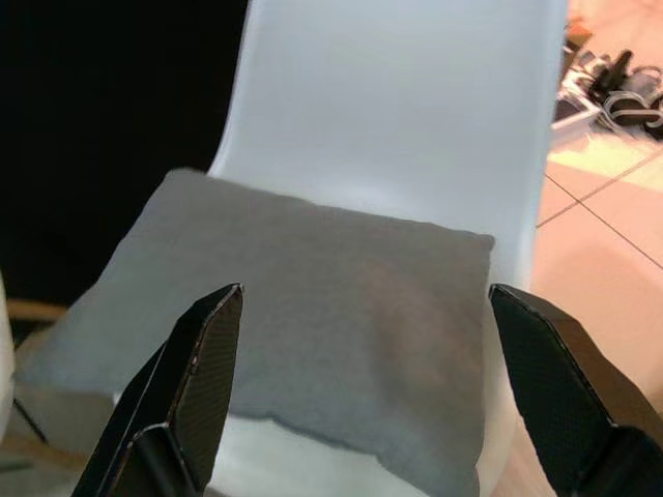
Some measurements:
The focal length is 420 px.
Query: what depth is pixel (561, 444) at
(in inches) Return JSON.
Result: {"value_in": 3.2}
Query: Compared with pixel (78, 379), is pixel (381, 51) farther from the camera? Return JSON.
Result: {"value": true}
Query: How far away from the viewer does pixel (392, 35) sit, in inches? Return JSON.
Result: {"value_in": 16.9}
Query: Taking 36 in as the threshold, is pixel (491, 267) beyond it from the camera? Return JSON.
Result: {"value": false}
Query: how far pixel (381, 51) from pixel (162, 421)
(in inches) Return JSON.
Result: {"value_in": 17.4}
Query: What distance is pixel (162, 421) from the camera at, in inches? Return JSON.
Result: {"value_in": 2.7}
